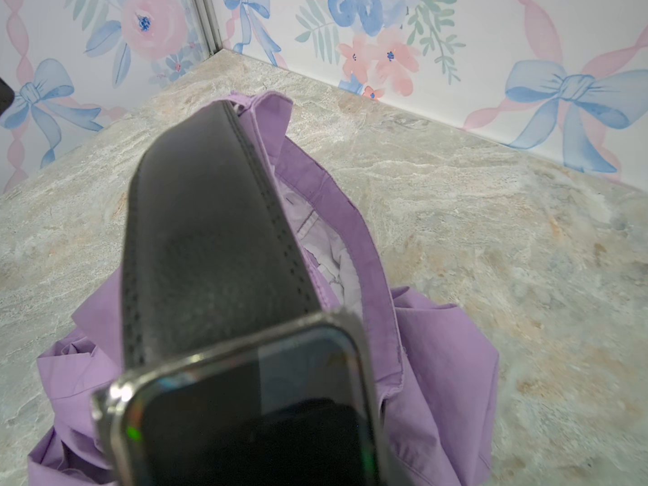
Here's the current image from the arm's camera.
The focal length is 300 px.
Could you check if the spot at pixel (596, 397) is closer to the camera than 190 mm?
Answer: No
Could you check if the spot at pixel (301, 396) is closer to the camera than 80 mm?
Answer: Yes
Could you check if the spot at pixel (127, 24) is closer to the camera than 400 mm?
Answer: No
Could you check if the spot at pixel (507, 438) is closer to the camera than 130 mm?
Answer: No
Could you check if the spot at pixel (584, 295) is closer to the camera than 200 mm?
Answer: No
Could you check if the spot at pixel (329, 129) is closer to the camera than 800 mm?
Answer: Yes
